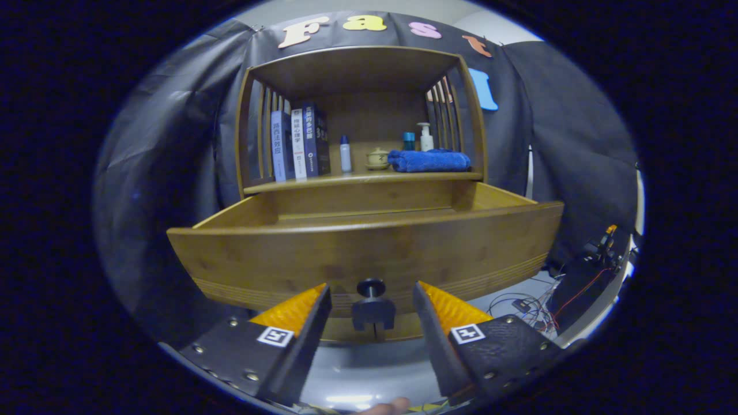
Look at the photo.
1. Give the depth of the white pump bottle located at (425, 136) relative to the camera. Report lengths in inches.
22.9
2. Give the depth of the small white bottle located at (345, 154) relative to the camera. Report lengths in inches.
22.4
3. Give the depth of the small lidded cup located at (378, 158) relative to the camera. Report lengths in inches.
22.1
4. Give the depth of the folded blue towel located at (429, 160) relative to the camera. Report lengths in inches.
15.4
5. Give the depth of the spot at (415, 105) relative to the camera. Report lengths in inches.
24.2
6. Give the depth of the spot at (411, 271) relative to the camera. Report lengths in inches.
6.3
